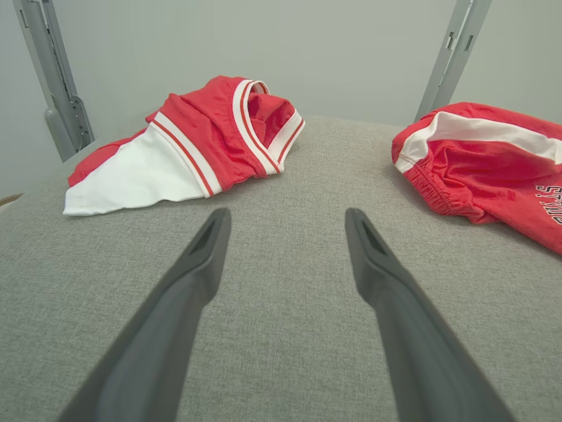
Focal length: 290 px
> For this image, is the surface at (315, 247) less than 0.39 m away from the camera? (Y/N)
Y
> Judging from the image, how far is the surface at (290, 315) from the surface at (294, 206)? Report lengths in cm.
~10.9 cm
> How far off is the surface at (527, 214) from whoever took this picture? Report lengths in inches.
~10.1 in
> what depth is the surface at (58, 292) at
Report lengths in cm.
~19.7 cm
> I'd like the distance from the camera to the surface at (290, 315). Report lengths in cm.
~20.0 cm
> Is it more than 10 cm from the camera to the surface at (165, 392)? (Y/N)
N
